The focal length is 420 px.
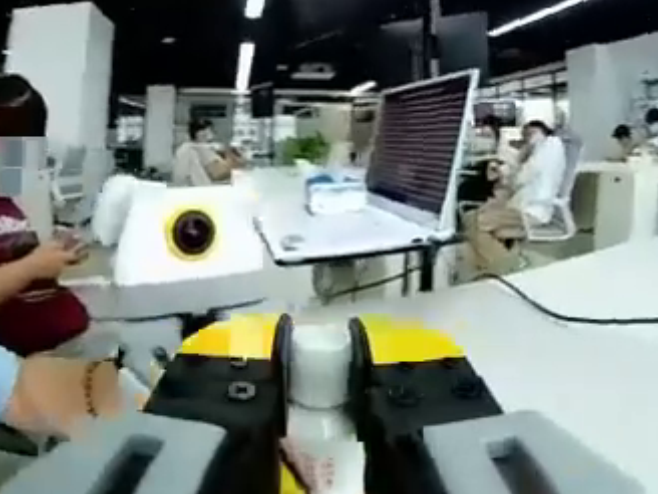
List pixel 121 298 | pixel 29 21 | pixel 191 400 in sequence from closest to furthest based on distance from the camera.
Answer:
pixel 191 400 → pixel 121 298 → pixel 29 21

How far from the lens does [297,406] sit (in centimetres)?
10.9

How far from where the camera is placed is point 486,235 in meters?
2.454

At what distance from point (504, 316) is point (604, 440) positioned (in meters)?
0.315

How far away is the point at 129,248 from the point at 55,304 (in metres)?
0.765

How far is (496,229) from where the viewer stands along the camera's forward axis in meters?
2.448

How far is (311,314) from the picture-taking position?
0.631 meters

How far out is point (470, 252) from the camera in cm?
251.7

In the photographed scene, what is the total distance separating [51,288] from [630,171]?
11.789 ft

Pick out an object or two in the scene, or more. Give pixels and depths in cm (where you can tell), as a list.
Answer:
- white cap (317, 360): 10.6 cm
- open laptop (426, 139): 67.5 cm
- white table (656, 372)

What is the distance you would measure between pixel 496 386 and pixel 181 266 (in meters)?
0.361

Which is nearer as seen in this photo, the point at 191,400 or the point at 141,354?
the point at 191,400

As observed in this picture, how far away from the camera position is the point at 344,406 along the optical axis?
0.364 ft

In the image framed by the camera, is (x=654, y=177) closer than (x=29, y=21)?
Yes

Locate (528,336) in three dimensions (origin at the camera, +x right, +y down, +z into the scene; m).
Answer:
(0.260, 0.132, 0.516)

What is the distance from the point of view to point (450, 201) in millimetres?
600

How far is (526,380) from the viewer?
1.359 feet

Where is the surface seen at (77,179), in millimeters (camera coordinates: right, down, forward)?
(-2683, -576, 3941)
